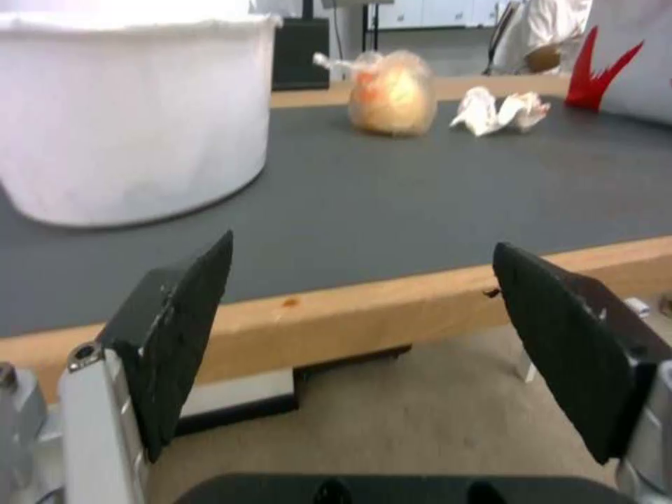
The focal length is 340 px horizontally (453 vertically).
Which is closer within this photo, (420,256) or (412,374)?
(420,256)

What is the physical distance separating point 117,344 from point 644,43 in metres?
0.58

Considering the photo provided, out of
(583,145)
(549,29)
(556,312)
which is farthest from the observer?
(549,29)

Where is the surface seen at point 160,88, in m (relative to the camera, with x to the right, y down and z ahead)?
(-0.093, -0.066, 0.179)

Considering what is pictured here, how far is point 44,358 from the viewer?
0.440ft

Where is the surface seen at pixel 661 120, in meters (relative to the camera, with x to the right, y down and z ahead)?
(0.406, -0.124, 0.419)

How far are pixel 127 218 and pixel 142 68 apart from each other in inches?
2.76

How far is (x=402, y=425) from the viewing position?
1.05m

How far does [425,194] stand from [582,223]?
4.04 inches

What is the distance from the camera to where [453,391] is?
115.7cm

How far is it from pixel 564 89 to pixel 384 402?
821mm

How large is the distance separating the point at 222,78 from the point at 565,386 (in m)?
0.20

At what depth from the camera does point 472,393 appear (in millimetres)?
1145

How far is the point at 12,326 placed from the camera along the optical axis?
0.475ft

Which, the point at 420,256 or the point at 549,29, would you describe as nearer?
the point at 420,256

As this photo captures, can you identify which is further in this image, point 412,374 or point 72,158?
point 412,374

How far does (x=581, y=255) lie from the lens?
0.631 feet

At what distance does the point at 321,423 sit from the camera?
1.07m

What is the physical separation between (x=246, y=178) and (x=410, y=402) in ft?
3.33

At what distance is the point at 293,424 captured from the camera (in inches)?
41.97

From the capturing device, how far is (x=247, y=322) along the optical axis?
152 millimetres

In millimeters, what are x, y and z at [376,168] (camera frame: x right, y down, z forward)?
(36, -57, 301)

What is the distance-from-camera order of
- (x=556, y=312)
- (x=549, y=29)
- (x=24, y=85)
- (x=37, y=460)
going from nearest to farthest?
(x=37, y=460)
(x=556, y=312)
(x=24, y=85)
(x=549, y=29)
